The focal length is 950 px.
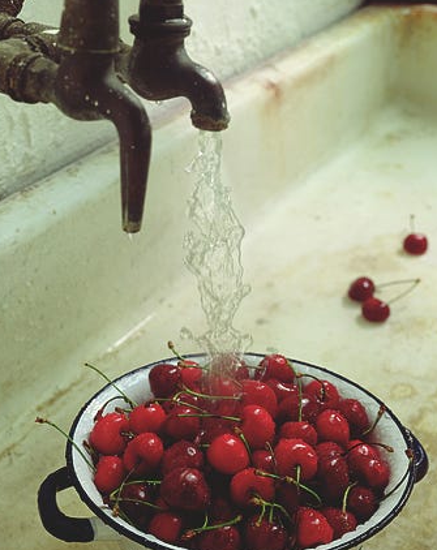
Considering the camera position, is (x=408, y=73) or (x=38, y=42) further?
(x=408, y=73)

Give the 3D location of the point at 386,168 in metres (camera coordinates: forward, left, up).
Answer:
(1.60, -0.28, 0.18)

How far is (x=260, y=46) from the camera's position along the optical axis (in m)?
1.46

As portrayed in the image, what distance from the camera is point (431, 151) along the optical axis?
164 centimetres

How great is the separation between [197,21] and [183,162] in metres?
0.21

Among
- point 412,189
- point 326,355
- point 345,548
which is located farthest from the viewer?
point 412,189

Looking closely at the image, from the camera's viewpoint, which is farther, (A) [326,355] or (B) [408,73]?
(B) [408,73]

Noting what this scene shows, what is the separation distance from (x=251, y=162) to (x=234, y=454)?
697 mm

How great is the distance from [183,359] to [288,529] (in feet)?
0.64

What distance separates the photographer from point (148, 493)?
741 millimetres

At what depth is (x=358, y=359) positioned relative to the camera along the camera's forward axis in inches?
45.3

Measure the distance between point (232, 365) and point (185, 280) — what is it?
0.44 meters

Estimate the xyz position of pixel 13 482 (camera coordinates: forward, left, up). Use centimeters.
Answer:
(96, 21, -21)

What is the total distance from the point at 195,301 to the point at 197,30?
37 cm

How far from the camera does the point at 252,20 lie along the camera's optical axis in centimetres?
143

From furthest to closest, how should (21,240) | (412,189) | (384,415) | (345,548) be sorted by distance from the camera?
(412,189), (21,240), (384,415), (345,548)

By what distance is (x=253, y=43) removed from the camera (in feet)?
4.74

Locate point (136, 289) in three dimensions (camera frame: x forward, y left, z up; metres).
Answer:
(1.19, 0.10, -0.02)

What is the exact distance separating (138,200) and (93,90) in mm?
73

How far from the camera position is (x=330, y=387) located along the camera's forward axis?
829 millimetres

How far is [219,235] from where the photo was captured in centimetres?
99

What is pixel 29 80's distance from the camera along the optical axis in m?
0.62

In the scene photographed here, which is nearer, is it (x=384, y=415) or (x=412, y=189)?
(x=384, y=415)
